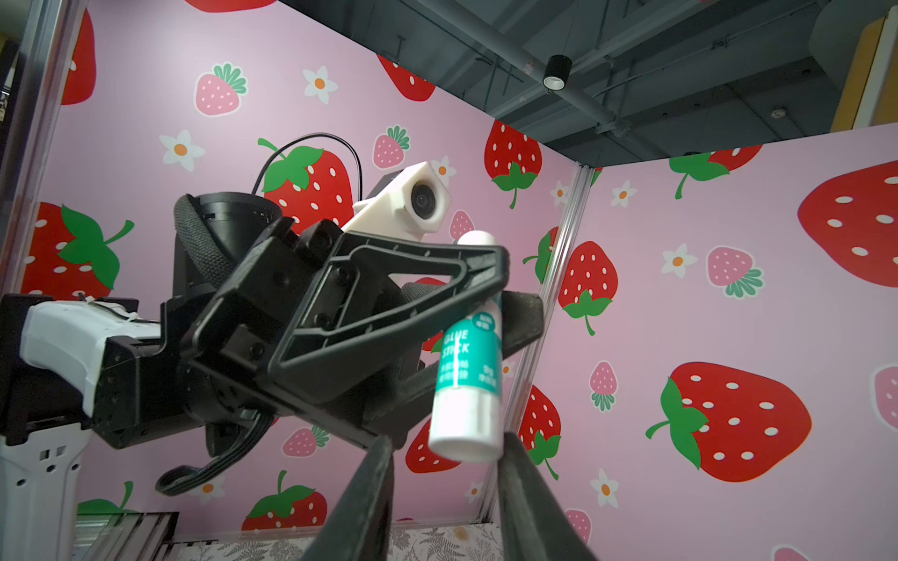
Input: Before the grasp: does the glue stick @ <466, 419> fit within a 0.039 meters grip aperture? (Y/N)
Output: Y
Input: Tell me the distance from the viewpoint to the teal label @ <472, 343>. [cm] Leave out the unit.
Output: 9.2
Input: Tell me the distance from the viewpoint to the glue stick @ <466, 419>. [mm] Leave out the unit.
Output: 77
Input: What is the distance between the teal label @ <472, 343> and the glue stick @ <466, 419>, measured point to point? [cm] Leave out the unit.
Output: 2.1
